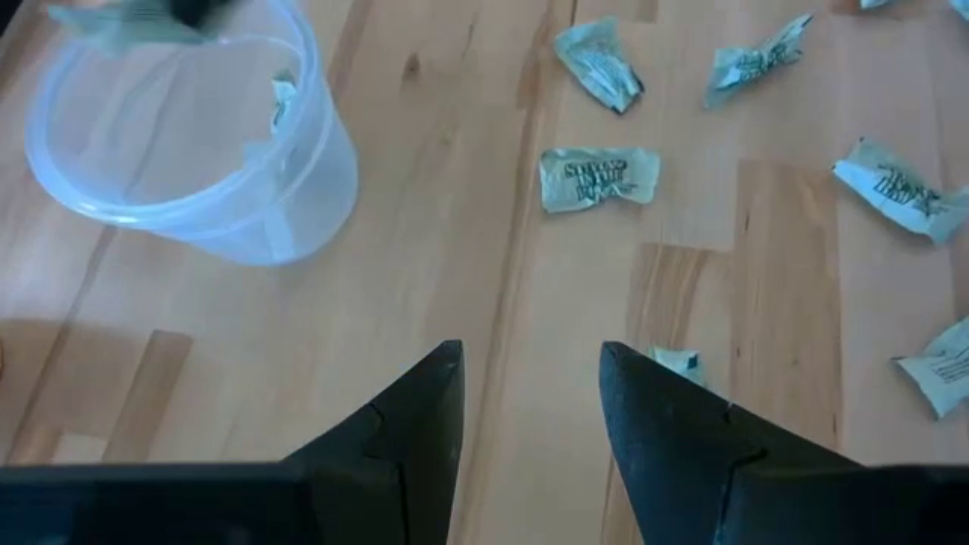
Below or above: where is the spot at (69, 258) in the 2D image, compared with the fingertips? above
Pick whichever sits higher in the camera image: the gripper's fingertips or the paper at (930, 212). the paper at (930, 212)
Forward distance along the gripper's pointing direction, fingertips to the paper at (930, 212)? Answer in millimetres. 105 millimetres
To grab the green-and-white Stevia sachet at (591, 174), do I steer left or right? right
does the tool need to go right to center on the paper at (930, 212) yes
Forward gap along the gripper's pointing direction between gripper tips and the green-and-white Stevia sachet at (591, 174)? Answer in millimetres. 136 millimetres
